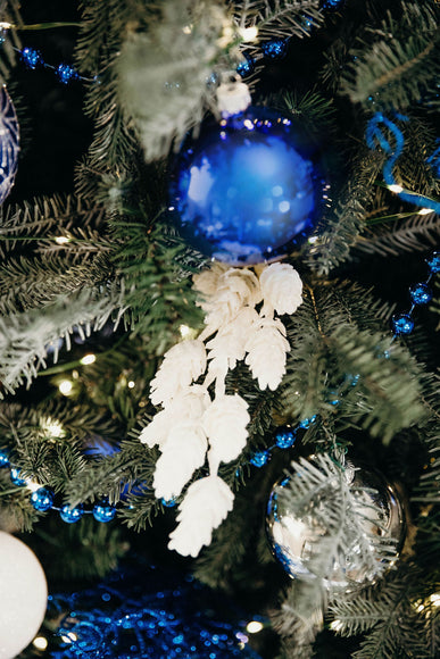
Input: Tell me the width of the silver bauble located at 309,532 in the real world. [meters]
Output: 0.074m.
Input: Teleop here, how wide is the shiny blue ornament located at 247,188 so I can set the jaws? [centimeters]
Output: 7.6cm.
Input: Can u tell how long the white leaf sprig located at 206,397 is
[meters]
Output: 0.144m.
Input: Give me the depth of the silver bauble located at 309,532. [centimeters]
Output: 40.6cm.
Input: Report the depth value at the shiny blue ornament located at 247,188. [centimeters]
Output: 36.2cm.
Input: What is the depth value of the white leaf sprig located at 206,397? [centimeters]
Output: 38.3cm.
